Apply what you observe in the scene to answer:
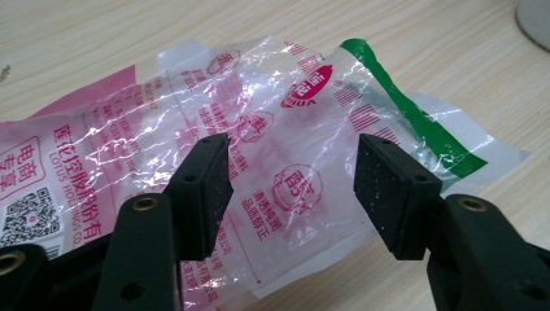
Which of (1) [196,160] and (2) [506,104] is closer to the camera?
(1) [196,160]

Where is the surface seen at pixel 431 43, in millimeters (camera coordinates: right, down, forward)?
(107, -76, 189)

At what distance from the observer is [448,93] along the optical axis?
0.557 feet

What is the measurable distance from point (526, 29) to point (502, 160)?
0.473ft

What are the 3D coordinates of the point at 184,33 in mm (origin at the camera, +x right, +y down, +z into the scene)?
(-65, -89, 205)

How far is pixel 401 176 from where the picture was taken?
73mm

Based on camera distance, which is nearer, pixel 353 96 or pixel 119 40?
pixel 353 96

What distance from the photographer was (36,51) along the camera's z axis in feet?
0.666

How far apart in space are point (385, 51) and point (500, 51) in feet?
0.242

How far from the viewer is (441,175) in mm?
102

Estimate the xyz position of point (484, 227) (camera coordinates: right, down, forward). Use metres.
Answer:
(0.046, 0.016, 0.061)

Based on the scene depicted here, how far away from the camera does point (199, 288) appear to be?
114 millimetres

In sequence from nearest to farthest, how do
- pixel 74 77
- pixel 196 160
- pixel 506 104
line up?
pixel 196 160 → pixel 506 104 → pixel 74 77

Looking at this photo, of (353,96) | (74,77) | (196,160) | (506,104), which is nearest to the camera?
(196,160)

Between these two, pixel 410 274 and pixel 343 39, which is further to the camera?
pixel 343 39

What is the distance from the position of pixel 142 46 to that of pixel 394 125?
181 millimetres

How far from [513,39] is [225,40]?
7.72 inches

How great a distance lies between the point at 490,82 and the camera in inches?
6.78

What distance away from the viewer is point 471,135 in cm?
11.1

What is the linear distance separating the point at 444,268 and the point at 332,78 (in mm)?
86

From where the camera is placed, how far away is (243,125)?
0.447 ft

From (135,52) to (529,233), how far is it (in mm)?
253

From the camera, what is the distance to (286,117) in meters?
0.128
